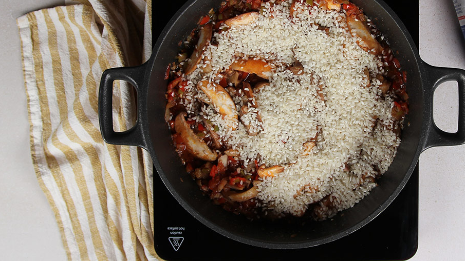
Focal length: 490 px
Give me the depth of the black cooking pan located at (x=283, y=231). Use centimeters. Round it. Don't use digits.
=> Fifty-two centimetres.
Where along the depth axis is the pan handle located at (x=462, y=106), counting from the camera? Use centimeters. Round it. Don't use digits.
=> Forty-six centimetres.
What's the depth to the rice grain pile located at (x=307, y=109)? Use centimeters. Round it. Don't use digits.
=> Fifty-two centimetres.
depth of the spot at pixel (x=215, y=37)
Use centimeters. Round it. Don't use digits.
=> Fifty-two centimetres.
